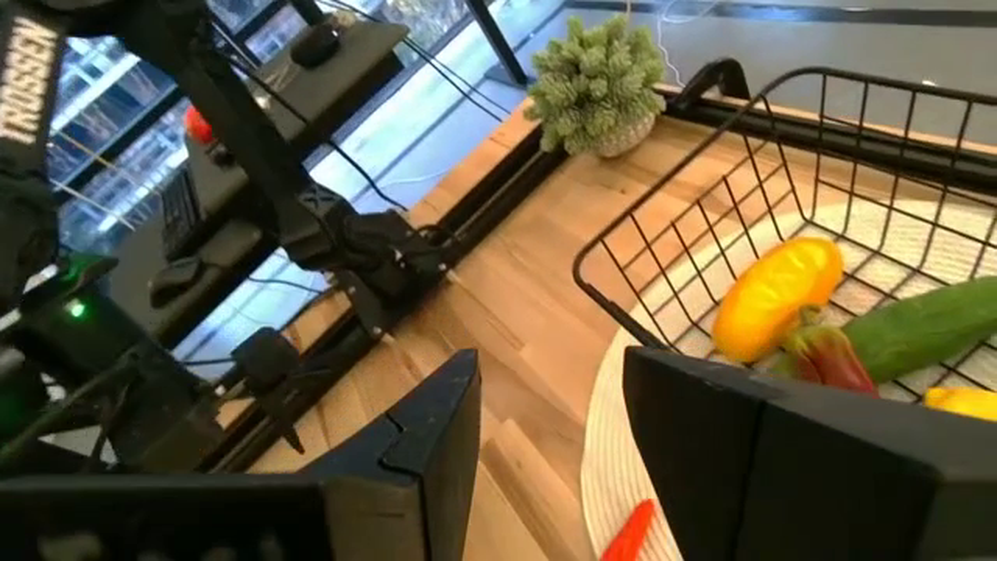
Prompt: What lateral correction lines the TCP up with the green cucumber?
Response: 23.2 cm right.

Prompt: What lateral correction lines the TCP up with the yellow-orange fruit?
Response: 16.6 cm right.

